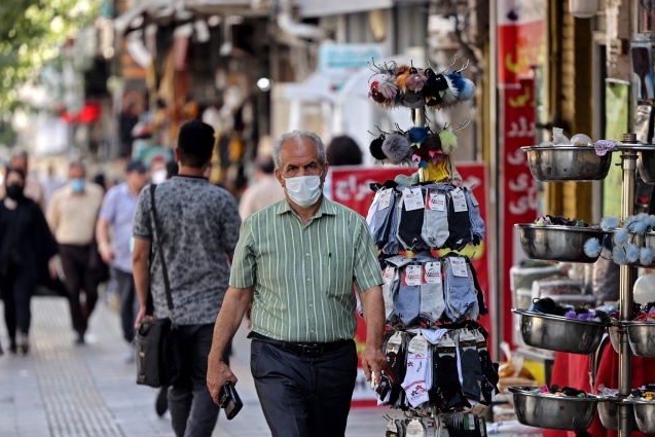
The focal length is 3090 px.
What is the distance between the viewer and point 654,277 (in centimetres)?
1596

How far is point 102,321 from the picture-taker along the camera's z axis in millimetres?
40105

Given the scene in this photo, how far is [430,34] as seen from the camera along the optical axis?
32.8m

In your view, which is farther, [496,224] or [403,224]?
[496,224]

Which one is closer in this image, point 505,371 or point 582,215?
point 505,371

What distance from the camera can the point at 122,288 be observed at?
29.8m

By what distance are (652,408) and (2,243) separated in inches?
753

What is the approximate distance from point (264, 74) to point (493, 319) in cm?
3070

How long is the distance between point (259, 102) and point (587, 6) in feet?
104

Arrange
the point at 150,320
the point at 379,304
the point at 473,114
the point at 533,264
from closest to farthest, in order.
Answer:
the point at 379,304
the point at 150,320
the point at 533,264
the point at 473,114

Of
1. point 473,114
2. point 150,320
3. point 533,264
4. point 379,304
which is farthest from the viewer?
point 473,114

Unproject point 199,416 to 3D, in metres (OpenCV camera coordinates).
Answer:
(-0.71, 1.11, 17.27)

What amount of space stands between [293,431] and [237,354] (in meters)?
18.7

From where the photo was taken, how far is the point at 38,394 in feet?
86.5

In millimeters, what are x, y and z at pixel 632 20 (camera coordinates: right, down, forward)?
(2017, -1311, 20409)

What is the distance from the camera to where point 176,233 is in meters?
17.6

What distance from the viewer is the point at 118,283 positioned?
98.5ft

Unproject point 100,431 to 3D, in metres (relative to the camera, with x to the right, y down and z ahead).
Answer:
(-1.65, 1.54, 22.34)

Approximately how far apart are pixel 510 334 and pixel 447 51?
10541mm

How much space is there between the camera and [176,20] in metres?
51.3

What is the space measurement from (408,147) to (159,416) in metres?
8.80

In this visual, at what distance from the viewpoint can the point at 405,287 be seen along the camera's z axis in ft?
47.9

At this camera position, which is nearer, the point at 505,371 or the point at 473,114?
the point at 505,371
